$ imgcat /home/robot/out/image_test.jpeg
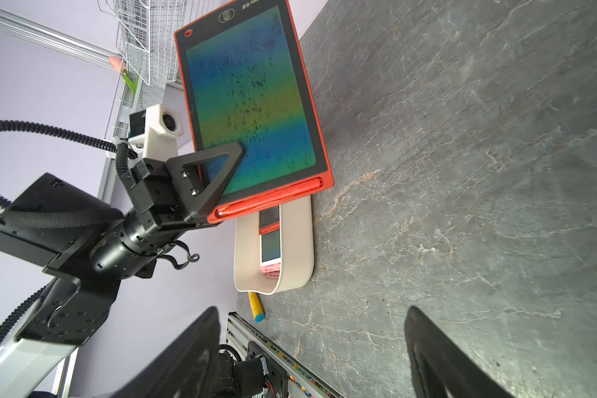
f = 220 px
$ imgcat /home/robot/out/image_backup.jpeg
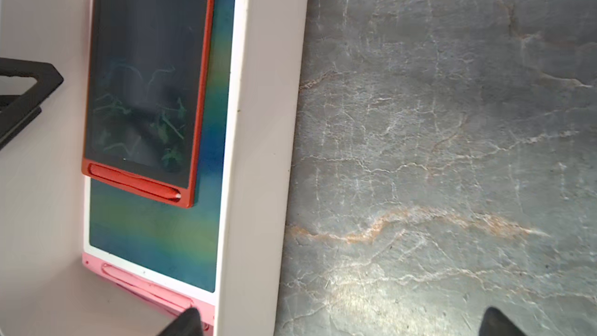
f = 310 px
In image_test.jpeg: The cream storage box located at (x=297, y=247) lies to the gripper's left.
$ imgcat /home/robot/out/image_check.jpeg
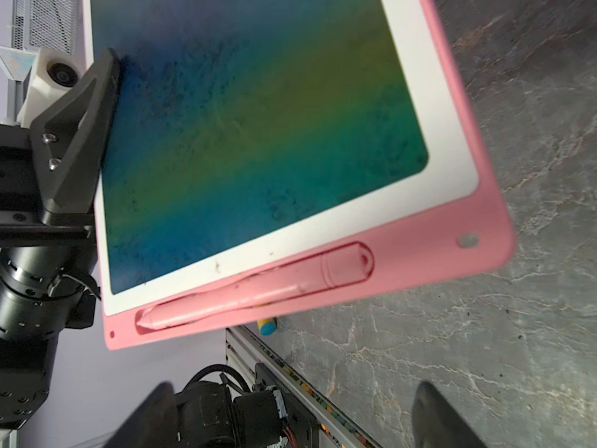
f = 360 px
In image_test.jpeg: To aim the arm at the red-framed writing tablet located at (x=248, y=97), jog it 2.6 inches to the left and 2.7 inches up.
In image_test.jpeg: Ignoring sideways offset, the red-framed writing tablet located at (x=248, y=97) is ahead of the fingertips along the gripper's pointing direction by 7.1 inches.
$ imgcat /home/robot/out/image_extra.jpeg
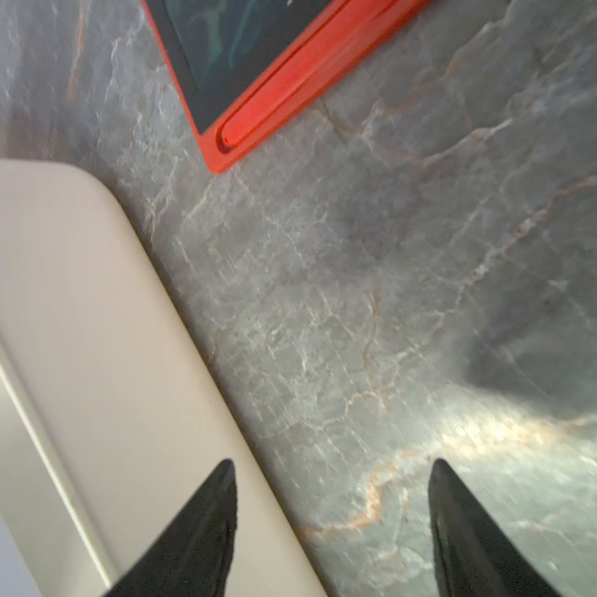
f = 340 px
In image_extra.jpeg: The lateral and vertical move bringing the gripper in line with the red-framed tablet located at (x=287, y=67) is 0.6 inches to the left and 3.9 inches up.
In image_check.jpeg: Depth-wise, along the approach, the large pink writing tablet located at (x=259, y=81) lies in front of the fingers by 2.6 inches.
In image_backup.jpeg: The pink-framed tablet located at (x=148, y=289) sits 10.0 inches from the gripper's fingertips.
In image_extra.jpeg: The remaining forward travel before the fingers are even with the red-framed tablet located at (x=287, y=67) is 2.7 inches.
